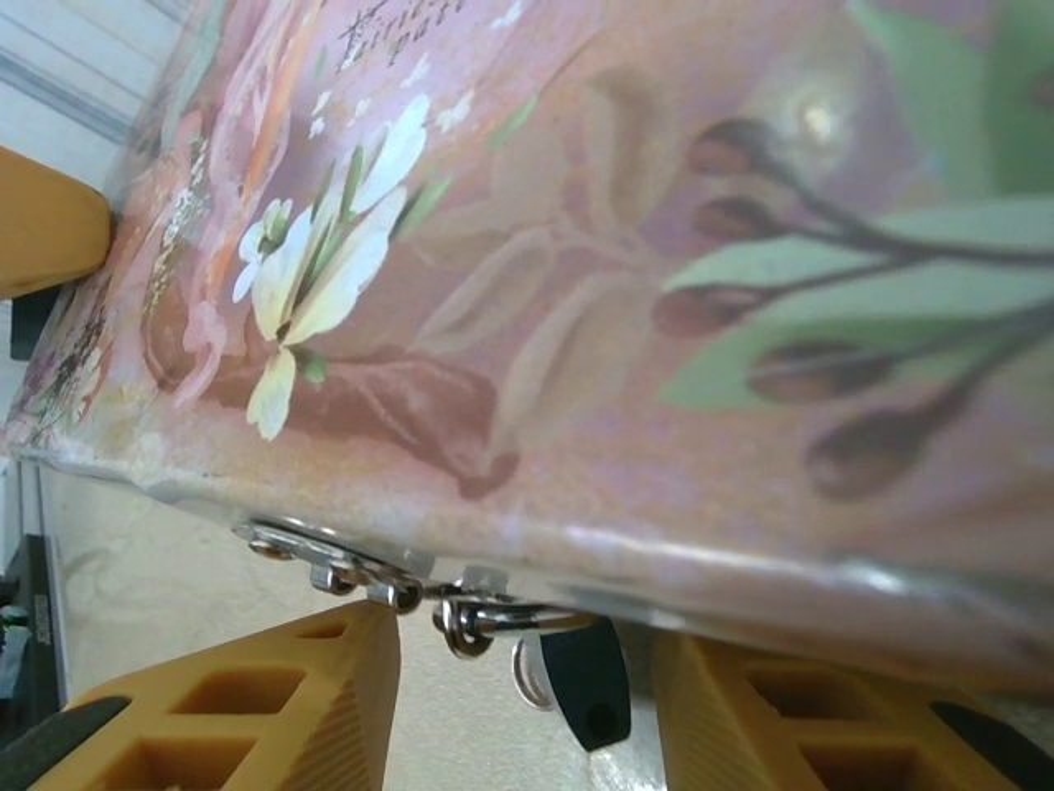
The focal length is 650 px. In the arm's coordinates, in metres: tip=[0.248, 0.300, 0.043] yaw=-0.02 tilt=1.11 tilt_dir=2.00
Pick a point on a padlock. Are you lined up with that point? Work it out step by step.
Padlock: pixel (583, 691)
Where the gripper would land if lowered straight down: (561, 631)
Error right in the picture ~ 0.002 m
Error up in the picture ~ -0.008 m
Picture right, in the arm's axes = (cos(yaw), sin(yaw)) = (cos(-0.02), sin(-0.02)) = (1.000, -0.020)
Picture up, in the arm's axes = (-sin(yaw), cos(yaw)) = (0.020, 1.000)
Move = error right * picture right + error up * picture up = 0.002 * (1.000, -0.020) + (-0.008) * (0.020, 1.000) = (0.002, -0.008) m
Goal = tip + move = (0.248, 0.300) + (0.002, -0.008) = (0.250, 0.292) m
Distance to move = sqrt(0.002**2 + (-0.008)**2) = 0.008 m
Lined up (within 0.02 m)? 0.008 < 0.02, so yes
